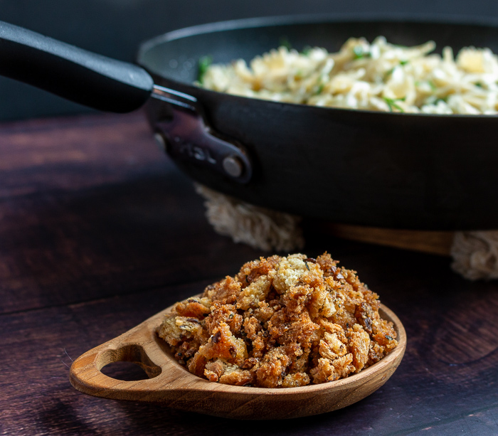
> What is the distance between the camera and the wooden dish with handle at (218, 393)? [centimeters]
The depth is 40.0 centimeters.
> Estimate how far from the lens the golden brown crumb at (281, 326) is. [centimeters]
Depth: 42.2 centimeters.
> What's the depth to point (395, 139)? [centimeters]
About 49.7 centimeters.
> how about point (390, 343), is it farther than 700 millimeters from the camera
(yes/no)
no
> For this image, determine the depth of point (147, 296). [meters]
I'd estimate 0.548 meters.
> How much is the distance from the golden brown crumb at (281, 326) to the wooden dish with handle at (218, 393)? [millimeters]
46 millimeters or so.
